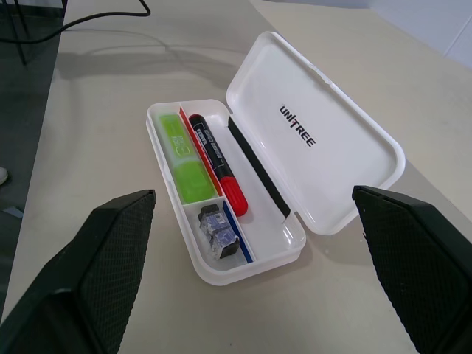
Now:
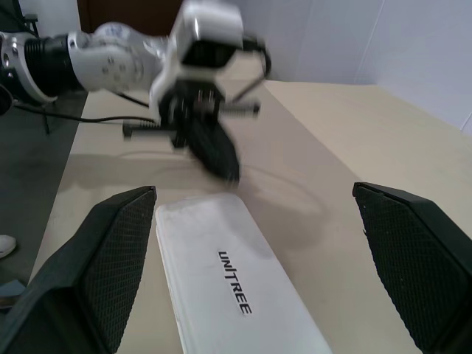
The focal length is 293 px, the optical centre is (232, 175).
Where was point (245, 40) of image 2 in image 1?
out of view
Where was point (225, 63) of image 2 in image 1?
out of view
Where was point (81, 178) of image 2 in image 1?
[72, 81]
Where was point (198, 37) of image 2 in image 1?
out of view
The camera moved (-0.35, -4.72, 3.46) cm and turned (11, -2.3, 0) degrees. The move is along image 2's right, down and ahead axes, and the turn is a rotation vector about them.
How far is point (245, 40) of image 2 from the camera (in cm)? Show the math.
Match in image 1: out of view, so can't triangulate
Depth by eye ≈ 22.5 cm
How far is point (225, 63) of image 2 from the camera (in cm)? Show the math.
Match in image 1: out of view, so can't triangulate
Depth by eye ≈ 23.7 cm
